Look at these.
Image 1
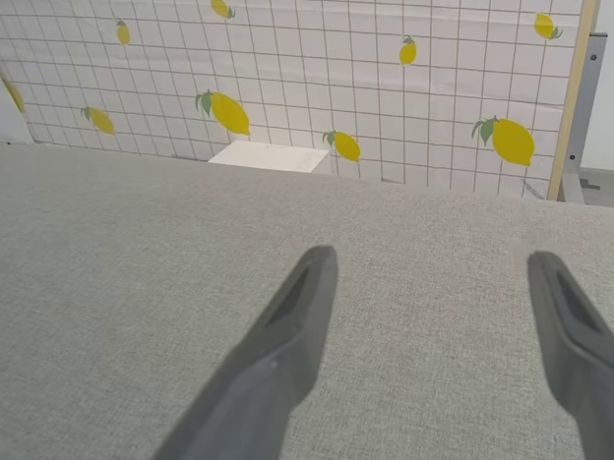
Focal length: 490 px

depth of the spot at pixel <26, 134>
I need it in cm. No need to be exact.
134 cm.
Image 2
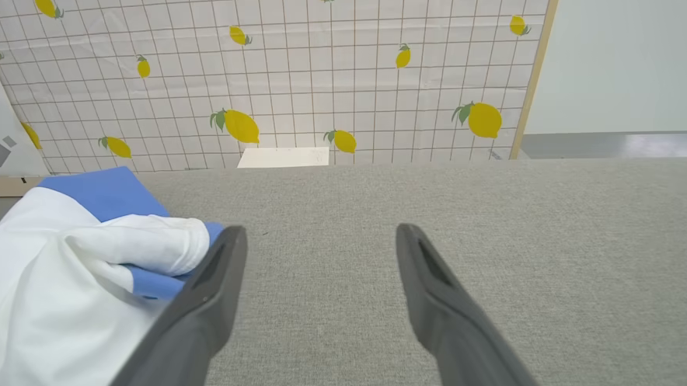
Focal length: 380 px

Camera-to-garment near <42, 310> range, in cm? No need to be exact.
16 cm.
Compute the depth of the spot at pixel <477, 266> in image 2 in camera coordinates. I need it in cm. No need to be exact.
29 cm.
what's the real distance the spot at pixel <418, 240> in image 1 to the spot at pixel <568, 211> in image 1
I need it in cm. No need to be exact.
14 cm.
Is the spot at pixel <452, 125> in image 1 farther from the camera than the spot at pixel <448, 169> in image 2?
Yep.
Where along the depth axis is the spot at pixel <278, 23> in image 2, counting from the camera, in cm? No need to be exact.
80 cm.
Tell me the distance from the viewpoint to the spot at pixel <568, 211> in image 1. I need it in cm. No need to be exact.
38 cm.
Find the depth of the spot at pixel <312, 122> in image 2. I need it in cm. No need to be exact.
93 cm.
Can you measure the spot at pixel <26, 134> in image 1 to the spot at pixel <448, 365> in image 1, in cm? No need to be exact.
135 cm.
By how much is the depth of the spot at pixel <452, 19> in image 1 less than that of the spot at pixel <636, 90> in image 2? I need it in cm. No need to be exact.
33 cm.
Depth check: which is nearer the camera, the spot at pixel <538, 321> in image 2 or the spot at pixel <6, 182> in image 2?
The spot at pixel <538, 321> in image 2.
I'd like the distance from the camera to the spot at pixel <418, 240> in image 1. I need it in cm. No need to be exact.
37 cm.
